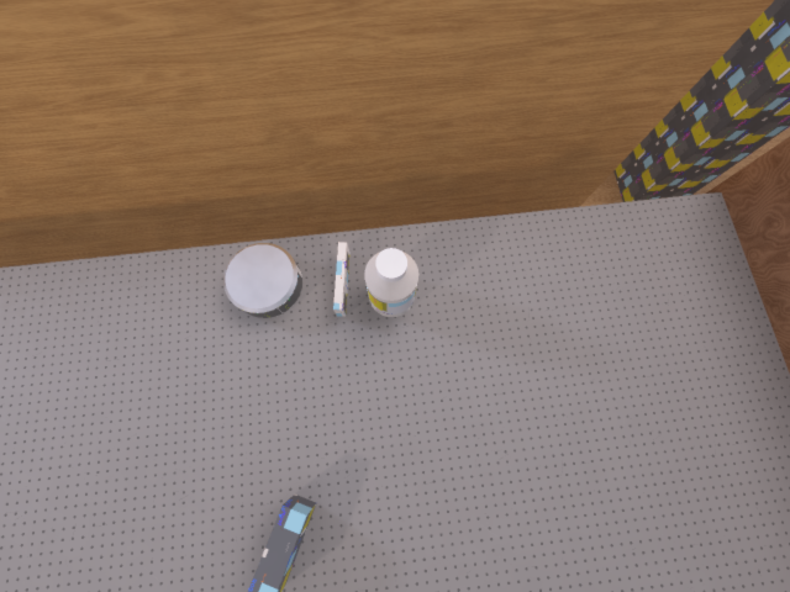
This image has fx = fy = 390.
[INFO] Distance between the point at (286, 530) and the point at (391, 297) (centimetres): 23.9
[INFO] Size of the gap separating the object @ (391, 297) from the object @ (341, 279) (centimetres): 2.6
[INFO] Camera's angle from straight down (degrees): 15
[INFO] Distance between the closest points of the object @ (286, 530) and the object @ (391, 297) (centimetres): 21.5
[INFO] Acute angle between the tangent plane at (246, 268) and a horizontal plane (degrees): 0
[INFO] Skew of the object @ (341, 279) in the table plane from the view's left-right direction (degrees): 88
